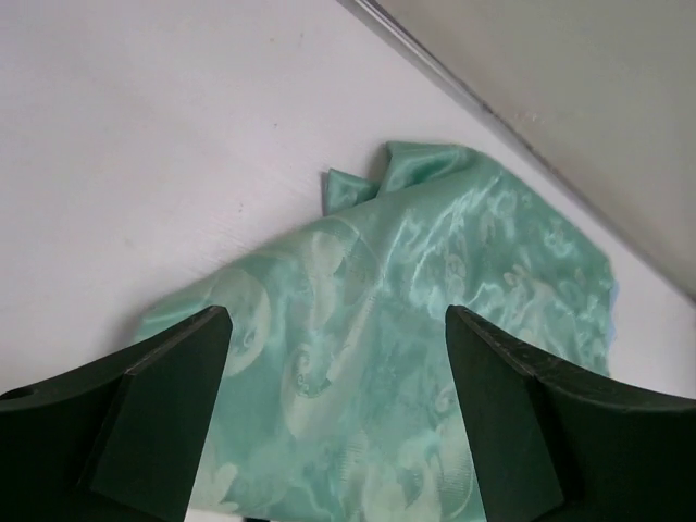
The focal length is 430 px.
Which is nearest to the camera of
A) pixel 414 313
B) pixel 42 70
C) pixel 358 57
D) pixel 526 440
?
pixel 526 440

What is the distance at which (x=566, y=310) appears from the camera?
498 mm

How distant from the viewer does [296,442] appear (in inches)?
11.79

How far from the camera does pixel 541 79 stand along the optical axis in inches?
18.51

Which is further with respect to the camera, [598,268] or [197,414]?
[598,268]

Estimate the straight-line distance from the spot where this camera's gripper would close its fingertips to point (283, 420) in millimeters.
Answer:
176

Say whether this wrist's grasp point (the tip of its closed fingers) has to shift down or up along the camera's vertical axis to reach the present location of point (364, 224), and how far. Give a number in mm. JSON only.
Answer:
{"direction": "up", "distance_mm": 51}

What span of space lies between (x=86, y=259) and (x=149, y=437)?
21.1 centimetres

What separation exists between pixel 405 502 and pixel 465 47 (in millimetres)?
453

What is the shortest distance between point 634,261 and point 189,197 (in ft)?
2.115

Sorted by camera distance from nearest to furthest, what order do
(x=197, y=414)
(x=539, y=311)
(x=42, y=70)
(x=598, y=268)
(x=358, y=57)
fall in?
(x=197, y=414), (x=42, y=70), (x=358, y=57), (x=539, y=311), (x=598, y=268)

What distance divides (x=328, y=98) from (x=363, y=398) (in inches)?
10.27

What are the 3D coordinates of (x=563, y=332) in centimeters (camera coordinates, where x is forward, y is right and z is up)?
(48.9, 24.6, -7.5)

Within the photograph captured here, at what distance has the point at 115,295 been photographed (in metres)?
0.266

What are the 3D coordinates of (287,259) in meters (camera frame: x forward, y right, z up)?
(0.303, -0.045, 0.006)

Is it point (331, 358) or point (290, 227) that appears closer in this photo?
point (331, 358)

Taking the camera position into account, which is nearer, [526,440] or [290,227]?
[526,440]

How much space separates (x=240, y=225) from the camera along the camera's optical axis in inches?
12.44

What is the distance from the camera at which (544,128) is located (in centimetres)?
53.1

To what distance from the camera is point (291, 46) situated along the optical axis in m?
0.369

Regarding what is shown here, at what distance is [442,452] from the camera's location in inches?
14.68

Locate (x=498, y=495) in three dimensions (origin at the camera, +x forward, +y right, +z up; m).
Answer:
(0.098, 0.034, -0.053)

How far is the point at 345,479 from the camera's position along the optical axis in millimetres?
320

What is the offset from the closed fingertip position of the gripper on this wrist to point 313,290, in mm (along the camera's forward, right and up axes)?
(156, -21, -1)

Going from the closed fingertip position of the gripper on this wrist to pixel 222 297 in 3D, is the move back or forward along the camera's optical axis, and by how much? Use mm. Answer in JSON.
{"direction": "forward", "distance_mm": 127}

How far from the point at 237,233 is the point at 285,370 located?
0.347 ft

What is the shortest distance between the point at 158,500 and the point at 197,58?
0.319m
